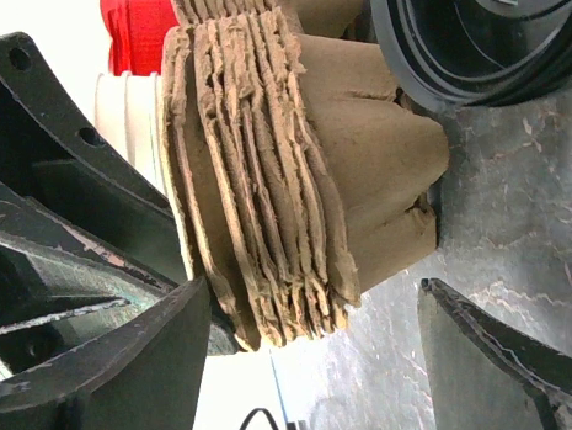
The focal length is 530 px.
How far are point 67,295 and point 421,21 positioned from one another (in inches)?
5.30

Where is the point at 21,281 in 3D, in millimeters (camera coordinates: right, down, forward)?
(-86, 22, 178)

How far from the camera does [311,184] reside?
0.145 m

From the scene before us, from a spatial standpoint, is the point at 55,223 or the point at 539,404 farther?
the point at 55,223

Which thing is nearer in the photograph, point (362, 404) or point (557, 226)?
point (557, 226)

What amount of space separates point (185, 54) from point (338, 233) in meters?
0.070

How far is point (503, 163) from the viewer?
14.8cm

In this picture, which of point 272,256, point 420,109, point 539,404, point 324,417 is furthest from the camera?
point 324,417

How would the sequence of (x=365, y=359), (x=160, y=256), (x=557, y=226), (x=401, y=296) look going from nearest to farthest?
(x=557, y=226) < (x=160, y=256) < (x=401, y=296) < (x=365, y=359)

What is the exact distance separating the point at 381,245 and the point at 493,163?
0.151 feet

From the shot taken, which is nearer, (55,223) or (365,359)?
(55,223)

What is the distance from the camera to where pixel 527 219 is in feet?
0.454

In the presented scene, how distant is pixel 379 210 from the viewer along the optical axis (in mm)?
168

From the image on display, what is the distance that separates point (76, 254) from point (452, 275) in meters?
0.124

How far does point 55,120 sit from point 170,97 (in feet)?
0.174

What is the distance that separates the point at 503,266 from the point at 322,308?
0.055 meters

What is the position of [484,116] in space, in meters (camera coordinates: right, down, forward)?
(0.059, -0.029, 0.156)

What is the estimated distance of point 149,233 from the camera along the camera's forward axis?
175 millimetres

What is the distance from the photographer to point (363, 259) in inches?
6.84

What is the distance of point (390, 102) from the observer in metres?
0.179

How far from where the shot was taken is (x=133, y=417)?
88 mm

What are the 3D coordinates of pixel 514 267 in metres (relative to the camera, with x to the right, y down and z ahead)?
(0.065, 0.015, 0.146)

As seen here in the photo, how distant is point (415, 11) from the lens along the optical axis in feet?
0.464
